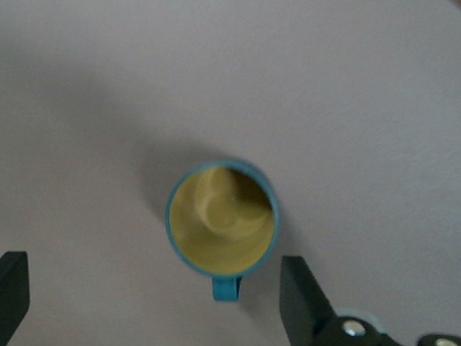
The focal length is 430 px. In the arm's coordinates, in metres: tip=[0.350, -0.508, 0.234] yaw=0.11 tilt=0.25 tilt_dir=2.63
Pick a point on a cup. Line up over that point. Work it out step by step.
Cup: at (221, 217)
Going straight down, the gripper lands at: (224, 196)
Error right in the picture ~ -0.002 m
Error up in the picture ~ -0.018 m
Picture right, in the arm's axes = (cos(yaw), sin(yaw)) = (cos(0.11), sin(0.11)) = (0.994, 0.110)
Picture up, in the arm's axes = (-sin(yaw), cos(yaw)) = (-0.110, 0.994)
Move = error right * picture right + error up * picture up = -0.002 * (0.994, 0.110) + (-0.018) * (-0.110, 0.994) = (0.000, -0.018) m
Goal = tip + move = (0.350, -0.508) + (0.000, -0.018) = (0.350, -0.526) m
Length of the move = sqrt(0.000**2 + (-0.018)**2) = 0.018 m
Lined up already (within 0.02 m)? 0.018 < 0.02, so yes
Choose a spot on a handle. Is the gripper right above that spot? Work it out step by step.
Handle: at (227, 287)
Going straight down, the gripper lands at: (224, 196)
Error right in the picture ~ 0.010 m
Error up in the picture ~ -0.056 m
Picture right, in the arm's axes = (cos(yaw), sin(yaw)) = (cos(0.11), sin(0.11)) = (0.994, 0.110)
Picture up, in the arm's axes = (-sin(yaw), cos(yaw)) = (-0.110, 0.994)
Move = error right * picture right + error up * picture up = 0.010 * (0.994, 0.110) + (-0.056) * (-0.110, 0.994) = (0.016, -0.055) m
Goal = tip + move = (0.350, -0.508) + (0.016, -0.055) = (0.366, -0.563) m
Length of the move = sqrt(0.016**2 + (-0.055)**2) = 0.057 m
Lined up (within 0.02 m)? 0.057 >= 0.02, so no
